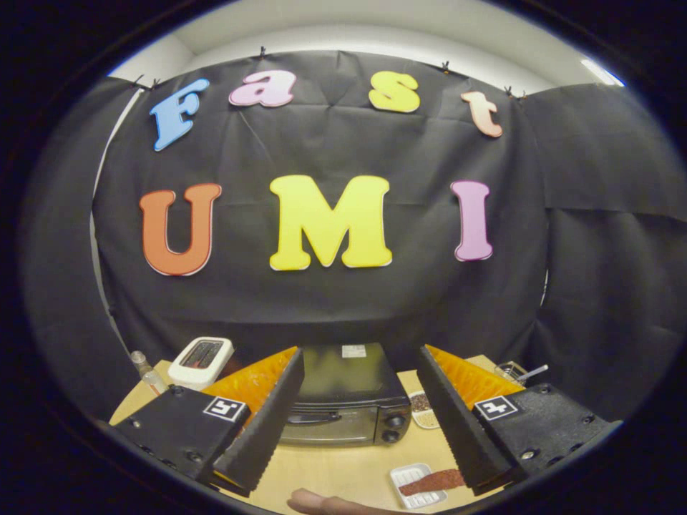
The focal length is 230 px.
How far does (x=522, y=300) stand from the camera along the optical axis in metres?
0.71

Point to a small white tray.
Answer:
(408, 478)

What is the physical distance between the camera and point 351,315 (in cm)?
64.2

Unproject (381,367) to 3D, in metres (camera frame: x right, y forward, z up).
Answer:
(0.066, 0.371, -0.229)

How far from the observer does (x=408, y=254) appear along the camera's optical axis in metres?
0.65

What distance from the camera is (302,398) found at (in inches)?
11.05

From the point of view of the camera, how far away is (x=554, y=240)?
2.054 feet

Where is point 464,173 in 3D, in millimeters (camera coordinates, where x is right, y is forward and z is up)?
(400, 652, 330)

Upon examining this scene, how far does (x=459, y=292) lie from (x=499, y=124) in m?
0.83

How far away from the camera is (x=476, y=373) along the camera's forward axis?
0.09 m

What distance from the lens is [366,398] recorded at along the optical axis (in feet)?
0.93

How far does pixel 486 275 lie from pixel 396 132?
632mm

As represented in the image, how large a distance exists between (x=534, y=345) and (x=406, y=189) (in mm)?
954

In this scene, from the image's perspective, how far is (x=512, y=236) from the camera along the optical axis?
0.68 meters

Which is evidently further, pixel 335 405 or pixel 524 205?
pixel 524 205

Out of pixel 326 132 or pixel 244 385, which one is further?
pixel 326 132

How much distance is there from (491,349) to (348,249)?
0.75 metres

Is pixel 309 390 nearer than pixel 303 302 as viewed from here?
Yes
